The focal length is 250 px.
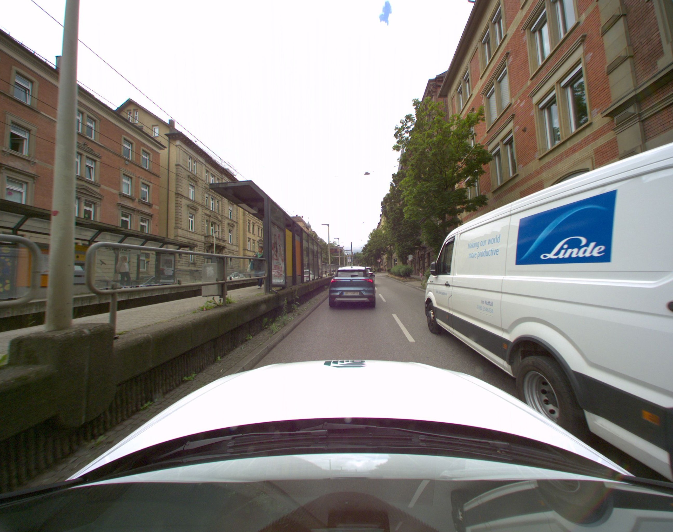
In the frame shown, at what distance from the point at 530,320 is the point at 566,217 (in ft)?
3.19

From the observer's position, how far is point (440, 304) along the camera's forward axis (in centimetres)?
522

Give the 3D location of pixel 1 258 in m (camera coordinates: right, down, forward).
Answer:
(-11.34, -0.21, 8.40)

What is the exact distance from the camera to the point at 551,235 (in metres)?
2.26

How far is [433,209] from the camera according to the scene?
12917 mm

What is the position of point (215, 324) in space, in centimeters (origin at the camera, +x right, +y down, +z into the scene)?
(-184, 86, 367)

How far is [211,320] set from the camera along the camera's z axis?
360 centimetres

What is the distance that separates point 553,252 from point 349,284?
6.70 m

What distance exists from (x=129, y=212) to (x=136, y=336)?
27.5 metres

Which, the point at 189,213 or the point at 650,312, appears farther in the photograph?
the point at 189,213

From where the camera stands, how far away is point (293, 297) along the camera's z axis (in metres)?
7.83

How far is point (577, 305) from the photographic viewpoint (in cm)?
192

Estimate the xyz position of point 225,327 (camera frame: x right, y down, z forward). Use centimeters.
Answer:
(-182, 97, 397)

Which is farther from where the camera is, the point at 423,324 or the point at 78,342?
the point at 423,324

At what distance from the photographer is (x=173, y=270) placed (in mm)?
16264

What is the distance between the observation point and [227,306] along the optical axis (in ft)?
14.0

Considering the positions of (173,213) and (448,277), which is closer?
(448,277)

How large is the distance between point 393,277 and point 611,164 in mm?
29911

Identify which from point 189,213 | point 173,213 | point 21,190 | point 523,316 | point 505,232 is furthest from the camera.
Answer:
point 189,213

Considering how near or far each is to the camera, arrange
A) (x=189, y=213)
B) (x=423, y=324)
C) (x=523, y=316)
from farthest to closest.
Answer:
(x=189, y=213), (x=423, y=324), (x=523, y=316)

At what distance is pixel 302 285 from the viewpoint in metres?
9.33

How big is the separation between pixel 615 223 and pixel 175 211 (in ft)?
116

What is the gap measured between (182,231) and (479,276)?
34.0 m
